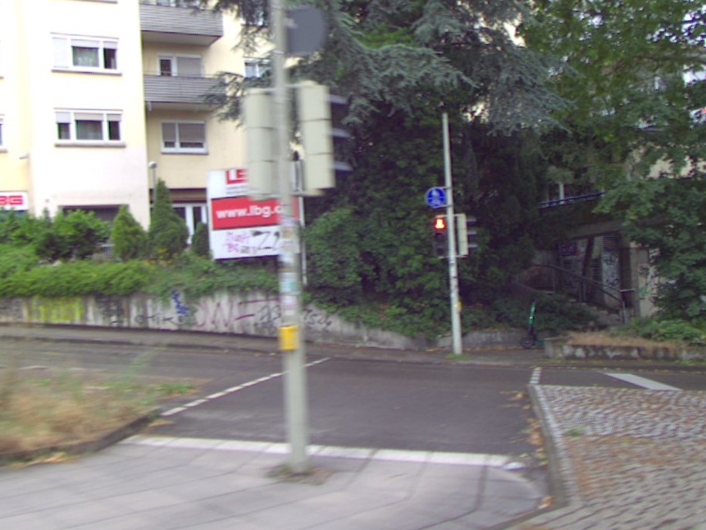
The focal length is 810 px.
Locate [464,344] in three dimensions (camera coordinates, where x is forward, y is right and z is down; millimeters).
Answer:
(20098, 2617, 1852)

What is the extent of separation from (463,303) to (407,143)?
167 inches

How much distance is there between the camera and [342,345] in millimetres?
18727

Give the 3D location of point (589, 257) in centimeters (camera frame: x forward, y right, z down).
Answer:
(3110, 846, -27)

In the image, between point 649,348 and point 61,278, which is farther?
point 61,278

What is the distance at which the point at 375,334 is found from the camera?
759 inches

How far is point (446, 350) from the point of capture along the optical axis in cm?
1865

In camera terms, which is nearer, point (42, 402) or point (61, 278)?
point (42, 402)

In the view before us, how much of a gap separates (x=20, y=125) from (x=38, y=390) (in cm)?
2408

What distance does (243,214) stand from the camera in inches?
803

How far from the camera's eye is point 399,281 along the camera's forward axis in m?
19.9

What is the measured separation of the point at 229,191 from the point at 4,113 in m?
14.3

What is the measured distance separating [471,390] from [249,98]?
251 inches

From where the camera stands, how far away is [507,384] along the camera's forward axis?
1277 cm

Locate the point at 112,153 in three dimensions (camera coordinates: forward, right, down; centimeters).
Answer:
(3060, -928, -416)

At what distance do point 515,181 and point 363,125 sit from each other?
572 centimetres

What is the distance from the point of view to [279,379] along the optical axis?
488 inches

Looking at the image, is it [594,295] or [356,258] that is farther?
[594,295]

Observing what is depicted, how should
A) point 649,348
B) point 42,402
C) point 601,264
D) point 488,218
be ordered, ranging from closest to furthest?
point 42,402
point 649,348
point 488,218
point 601,264

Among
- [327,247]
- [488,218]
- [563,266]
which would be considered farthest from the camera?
[563,266]

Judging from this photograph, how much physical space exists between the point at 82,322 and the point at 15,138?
490 inches

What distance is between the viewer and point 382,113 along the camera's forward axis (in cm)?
2009

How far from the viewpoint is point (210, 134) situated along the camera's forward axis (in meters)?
34.4
